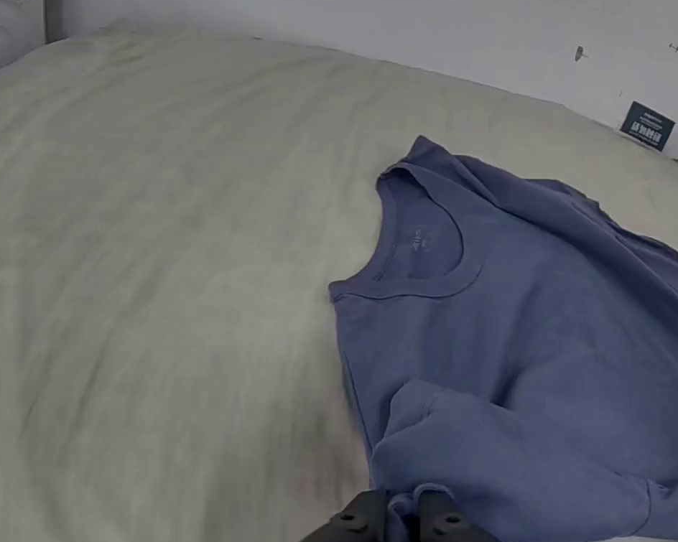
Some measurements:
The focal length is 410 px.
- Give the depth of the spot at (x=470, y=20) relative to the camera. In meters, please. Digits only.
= 0.917
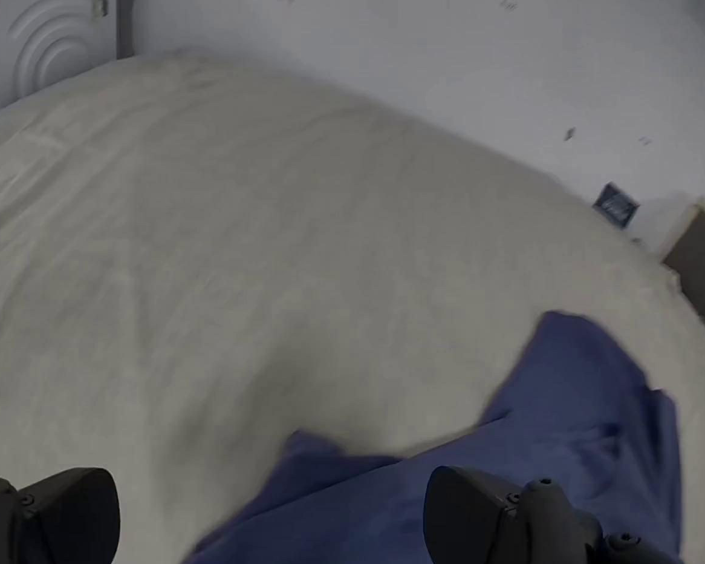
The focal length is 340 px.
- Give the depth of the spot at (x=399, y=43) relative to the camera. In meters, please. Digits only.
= 0.898
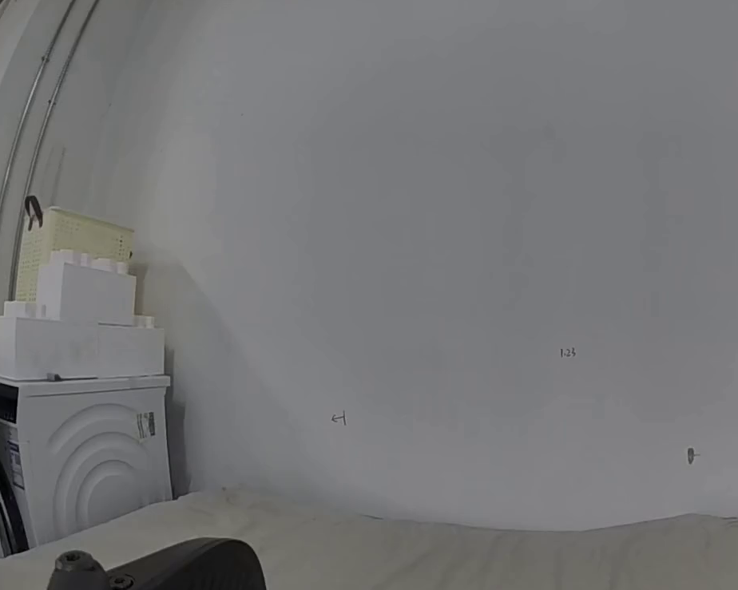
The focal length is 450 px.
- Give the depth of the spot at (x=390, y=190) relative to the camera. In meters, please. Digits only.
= 1.325
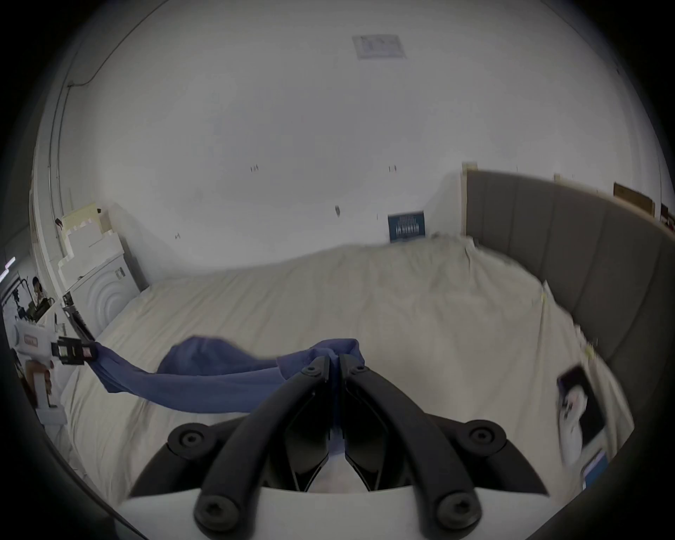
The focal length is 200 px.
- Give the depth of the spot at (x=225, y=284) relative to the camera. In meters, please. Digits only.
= 0.807
